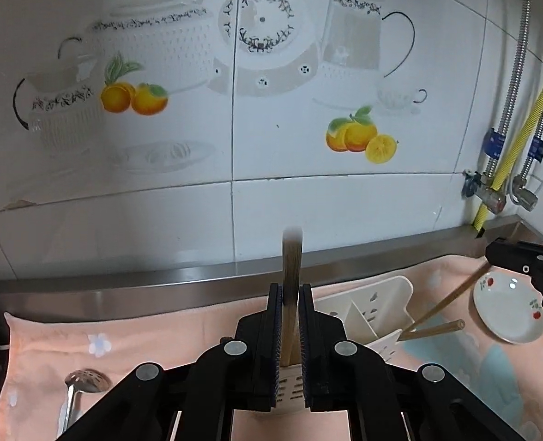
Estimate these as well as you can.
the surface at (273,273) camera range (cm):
34.9
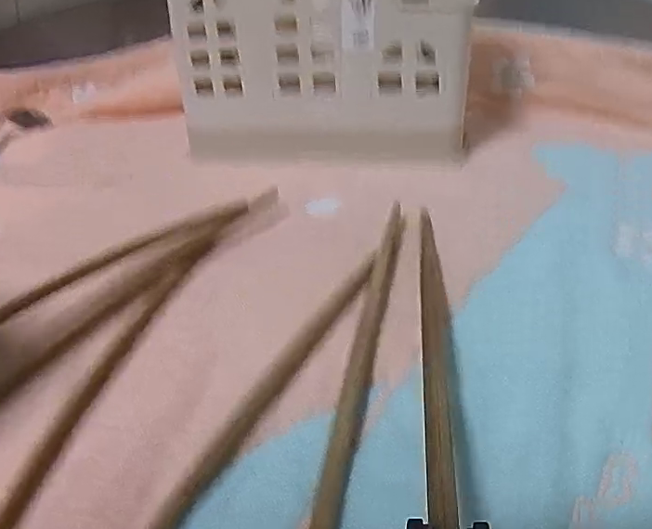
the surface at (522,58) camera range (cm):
41.4
